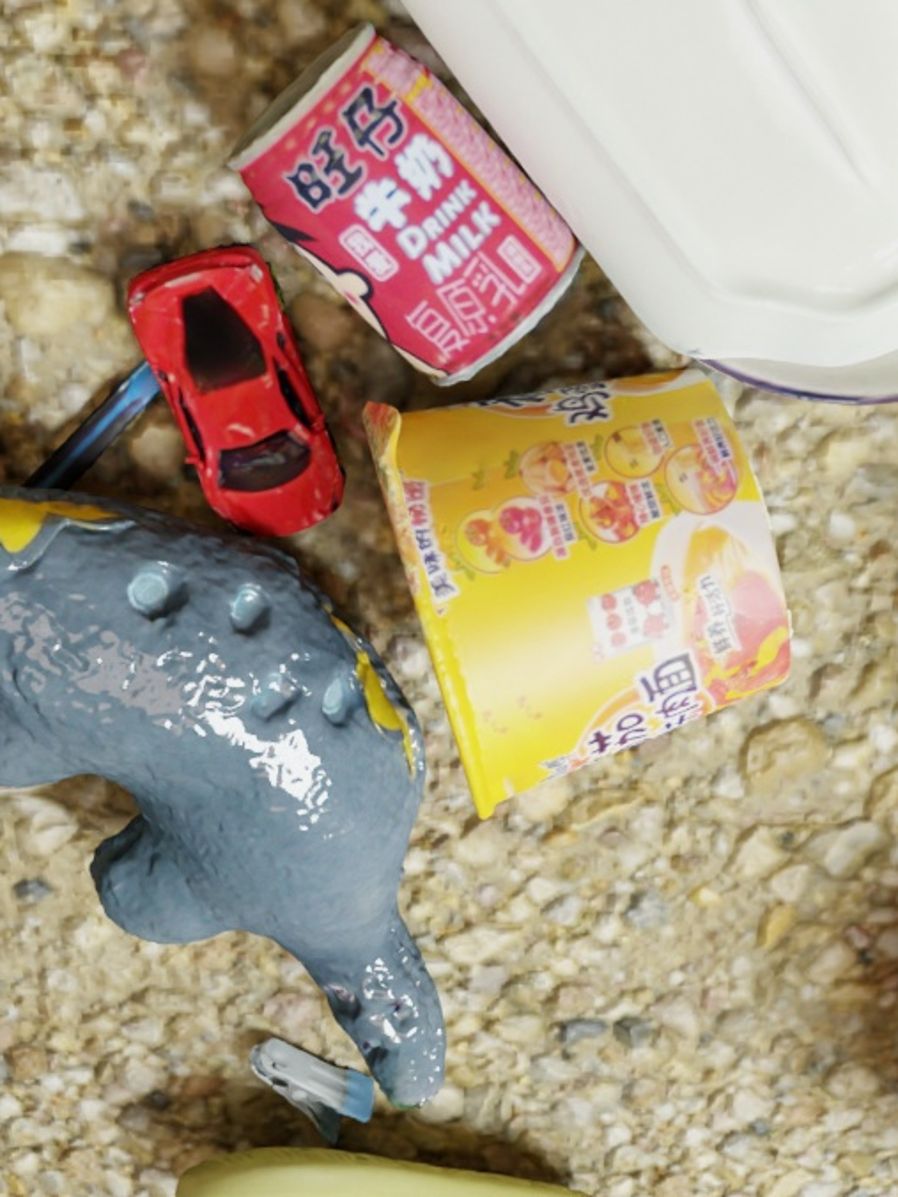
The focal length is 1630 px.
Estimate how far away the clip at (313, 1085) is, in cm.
69.3
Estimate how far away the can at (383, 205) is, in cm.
49.5
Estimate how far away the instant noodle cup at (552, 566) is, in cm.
52.5
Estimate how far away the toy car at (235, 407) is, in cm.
53.7
